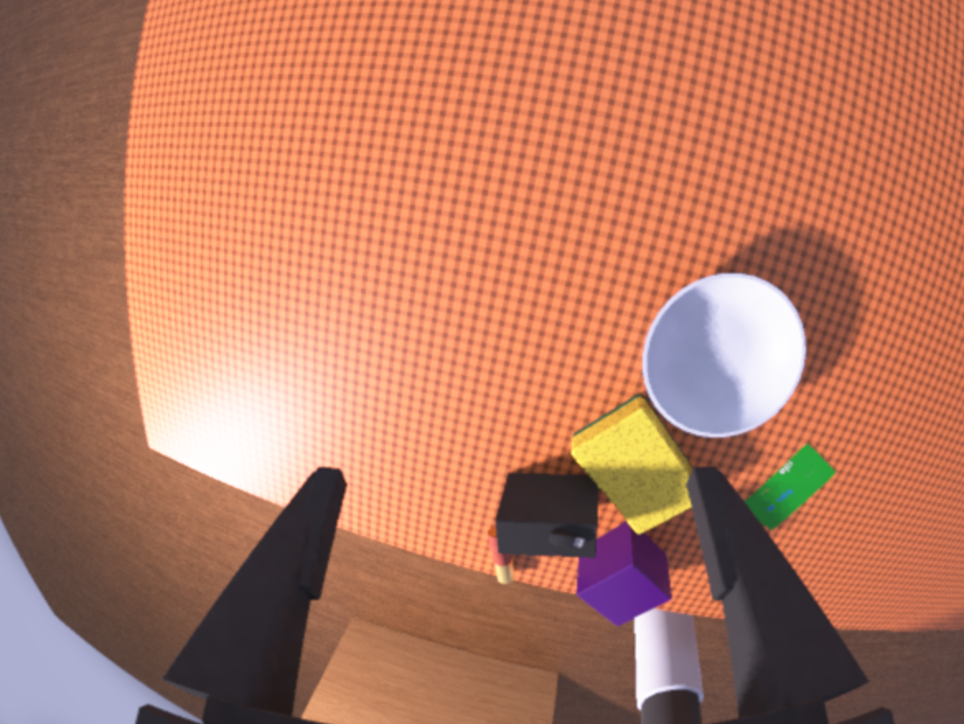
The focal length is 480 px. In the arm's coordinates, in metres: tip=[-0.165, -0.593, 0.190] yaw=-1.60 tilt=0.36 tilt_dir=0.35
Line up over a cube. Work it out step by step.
Cube: at (625, 576)
Going straight down, the gripper lands at: (565, 269)
Offset right in the image ≈ 0.064 m
Offset up in the image ≈ -0.238 m
Image right, in the arm's axes = (cos(yaw), sin(yaw)) = (cos(-1.60), sin(-1.60)) = (-0.029, -1.000)
Image up, in the arm's axes = (-sin(yaw), cos(yaw)) = (1.000, -0.029)
Move = offset right · image right + offset up · image up = 0.064 · (-0.029, -1.000) + (-0.238) · (1.000, -0.029) = (-0.240, -0.057) m
New position = tip + move = (-0.165, -0.593) + (-0.240, -0.057) = (-0.405, -0.650) m
Distance to move = √((-0.240)² + (-0.057)²) = 0.247 m
Lined up before moving (within 0.02 m)? 0.247 ≥ 0.02, so no
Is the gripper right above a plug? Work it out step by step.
Plug: at (564, 538)
Going straight down, the gripper lands at: (565, 269)
Offset right in the image ≈ 0.010 m
Offset up in the image ≈ -0.186 m
Image right, in the arm's axes = (cos(yaw), sin(yaw)) = (cos(-1.60), sin(-1.60)) = (-0.029, -1.000)
Image up, in the arm's axes = (-sin(yaw), cos(yaw)) = (1.000, -0.029)
Move = offset right · image right + offset up · image up = 0.010 · (-0.029, -1.000) + (-0.186) · (1.000, -0.029) = (-0.186, -0.005) m
New position = tip + move = (-0.165, -0.593) + (-0.186, -0.005) = (-0.351, -0.598) m
Distance to move = √((-0.186)² + (-0.005)²) = 0.186 m
Lined up (within 0.02 m)? 0.186 ≥ 0.02, so no
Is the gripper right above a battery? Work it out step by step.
Battery: at (501, 561)
Going straight down, the gripper lands at: (565, 269)
Offset right in the image ≈ -0.049 m
Offset up in the image ≈ -0.276 m
Image right, in the arm's axes = (cos(yaw), sin(yaw)) = (cos(-1.60), sin(-1.60)) = (-0.029, -1.000)
Image up, in the arm's axes = (-sin(yaw), cos(yaw)) = (1.000, -0.029)
Move = offset right · image right + offset up · image up = -0.049 · (-0.029, -1.000) + (-0.276) · (1.000, -0.029) = (-0.275, 0.057) m
New position = tip + move = (-0.165, -0.593) + (-0.275, 0.057) = (-0.440, -0.536) m
Distance to move = √((-0.275)² + 0.057²) = 0.281 m
Lined up (within 0.02 m)? 0.281 ≥ 0.02, so no
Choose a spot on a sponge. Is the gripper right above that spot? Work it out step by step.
Sponge: at (635, 464)
Going straight down, the gripper lands at: (565, 269)
Offset right in the image ≈ 0.061 m
Offset up in the image ≈ -0.144 m
Image right, in the arm's axes = (cos(yaw), sin(yaw)) = (cos(-1.60), sin(-1.60)) = (-0.029, -1.000)
Image up, in the arm's axes = (-sin(yaw), cos(yaw)) = (1.000, -0.029)
Move = offset right · image right + offset up · image up = 0.061 · (-0.029, -1.000) + (-0.144) · (1.000, -0.029) = (-0.146, -0.057) m
New position = tip + move = (-0.165, -0.593) + (-0.146, -0.057) = (-0.311, -0.650) m
Distance to move = √((-0.146)² + (-0.057)²) = 0.157 m
Lined up (within 0.02 m)? 0.157 ≥ 0.02, so no
